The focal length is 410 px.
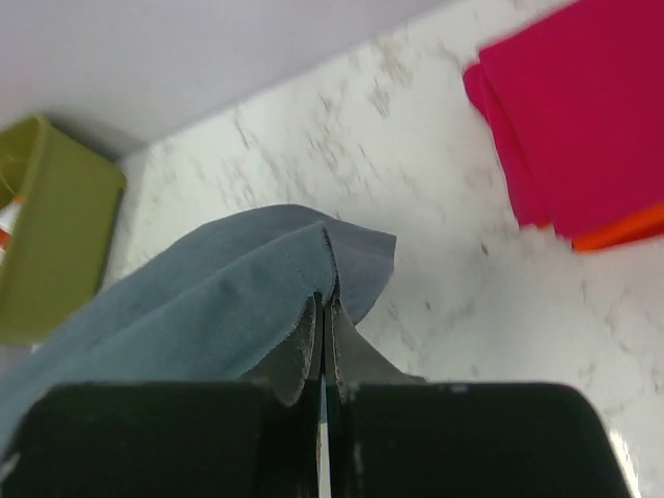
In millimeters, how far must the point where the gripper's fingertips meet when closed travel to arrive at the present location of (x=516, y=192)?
269

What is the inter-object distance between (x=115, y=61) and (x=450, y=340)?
0.602 meters

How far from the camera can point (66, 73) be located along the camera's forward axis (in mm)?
606

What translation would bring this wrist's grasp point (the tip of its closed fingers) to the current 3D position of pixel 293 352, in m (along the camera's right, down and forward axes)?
(-0.007, 0.003, -0.055)

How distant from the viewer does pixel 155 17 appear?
0.526 m

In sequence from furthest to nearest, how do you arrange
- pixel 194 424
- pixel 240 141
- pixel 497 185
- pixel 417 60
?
pixel 240 141 → pixel 417 60 → pixel 497 185 → pixel 194 424

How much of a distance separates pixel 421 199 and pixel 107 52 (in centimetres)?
49.4

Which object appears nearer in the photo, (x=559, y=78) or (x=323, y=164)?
(x=559, y=78)

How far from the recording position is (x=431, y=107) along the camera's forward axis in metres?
0.492

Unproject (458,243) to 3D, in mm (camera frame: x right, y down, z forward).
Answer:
(134, -7, 424)

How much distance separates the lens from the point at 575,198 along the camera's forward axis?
306 millimetres

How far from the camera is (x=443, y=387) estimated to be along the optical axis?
34 mm

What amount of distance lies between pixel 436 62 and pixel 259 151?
0.913 feet

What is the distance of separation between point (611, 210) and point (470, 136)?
0.197 meters

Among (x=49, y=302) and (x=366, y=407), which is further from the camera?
(x=49, y=302)

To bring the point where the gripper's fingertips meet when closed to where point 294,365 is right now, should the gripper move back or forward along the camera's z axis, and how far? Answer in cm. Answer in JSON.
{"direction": "back", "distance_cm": 6.4}

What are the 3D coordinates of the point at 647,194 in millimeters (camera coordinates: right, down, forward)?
(222, -39, 280)

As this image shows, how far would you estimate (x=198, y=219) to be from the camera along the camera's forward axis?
0.638 m

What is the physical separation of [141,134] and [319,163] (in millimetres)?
402

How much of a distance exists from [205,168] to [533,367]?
1.810ft

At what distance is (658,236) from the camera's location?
0.323 metres

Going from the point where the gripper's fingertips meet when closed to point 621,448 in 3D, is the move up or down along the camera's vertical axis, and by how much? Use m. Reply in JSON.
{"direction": "down", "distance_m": 0.133}

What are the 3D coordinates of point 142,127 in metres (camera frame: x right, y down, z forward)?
(-0.341, -0.224, 0.731)

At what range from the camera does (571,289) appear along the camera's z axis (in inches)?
14.19

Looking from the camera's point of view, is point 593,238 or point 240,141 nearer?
point 593,238

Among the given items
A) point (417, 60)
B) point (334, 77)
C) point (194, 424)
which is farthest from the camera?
point (334, 77)

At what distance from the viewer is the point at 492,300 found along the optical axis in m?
0.391
